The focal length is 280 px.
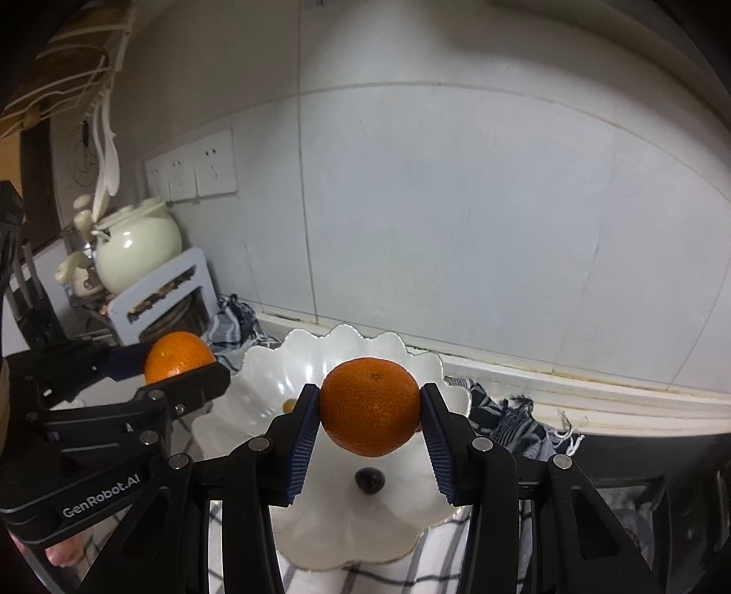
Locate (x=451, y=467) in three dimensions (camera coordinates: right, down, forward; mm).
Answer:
(24, 44, 71)

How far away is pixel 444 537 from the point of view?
0.200 metres

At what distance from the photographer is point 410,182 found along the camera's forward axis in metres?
0.259

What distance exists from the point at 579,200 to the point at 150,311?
0.525m

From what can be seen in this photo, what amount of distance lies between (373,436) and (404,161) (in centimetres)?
25.0

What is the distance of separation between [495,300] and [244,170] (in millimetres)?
352

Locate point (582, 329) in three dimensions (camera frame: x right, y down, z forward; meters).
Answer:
(0.259, 0.019, 0.272)

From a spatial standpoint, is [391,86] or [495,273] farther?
[495,273]

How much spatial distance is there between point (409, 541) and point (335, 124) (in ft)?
1.272

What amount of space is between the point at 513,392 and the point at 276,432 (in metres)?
0.346

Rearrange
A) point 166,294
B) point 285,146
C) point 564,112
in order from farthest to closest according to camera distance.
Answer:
point 166,294, point 285,146, point 564,112

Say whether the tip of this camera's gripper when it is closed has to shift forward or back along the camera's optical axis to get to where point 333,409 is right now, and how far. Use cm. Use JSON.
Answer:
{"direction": "back", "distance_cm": 2.1}

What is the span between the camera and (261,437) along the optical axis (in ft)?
0.256

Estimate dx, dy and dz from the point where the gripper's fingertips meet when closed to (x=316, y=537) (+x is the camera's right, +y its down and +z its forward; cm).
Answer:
(-5.0, 16.6, 6.3)

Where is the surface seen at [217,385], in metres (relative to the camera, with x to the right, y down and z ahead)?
(-0.076, 0.036, 0.122)

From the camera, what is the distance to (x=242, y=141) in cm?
28.5

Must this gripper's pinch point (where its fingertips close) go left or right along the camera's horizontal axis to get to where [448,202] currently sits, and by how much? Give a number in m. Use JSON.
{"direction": "right", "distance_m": 0.078}

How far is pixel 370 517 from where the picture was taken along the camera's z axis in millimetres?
216

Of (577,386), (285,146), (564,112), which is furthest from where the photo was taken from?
(577,386)

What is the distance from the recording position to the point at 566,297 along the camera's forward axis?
26.1 centimetres

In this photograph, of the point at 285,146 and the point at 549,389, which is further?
the point at 549,389

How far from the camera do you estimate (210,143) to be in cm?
29.3

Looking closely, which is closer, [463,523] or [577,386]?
[463,523]

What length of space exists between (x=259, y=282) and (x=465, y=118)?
0.356 meters

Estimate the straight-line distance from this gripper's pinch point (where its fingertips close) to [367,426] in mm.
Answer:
28

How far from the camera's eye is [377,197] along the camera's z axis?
0.919 ft

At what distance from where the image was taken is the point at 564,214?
8.56 inches
